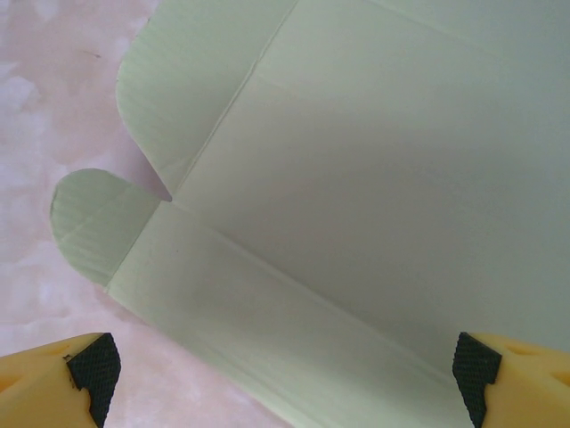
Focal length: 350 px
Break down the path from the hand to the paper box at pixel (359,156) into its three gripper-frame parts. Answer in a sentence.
For the tool tip to get to the paper box, move it 1.0in to the right, 1.5in up and 2.1in forward.
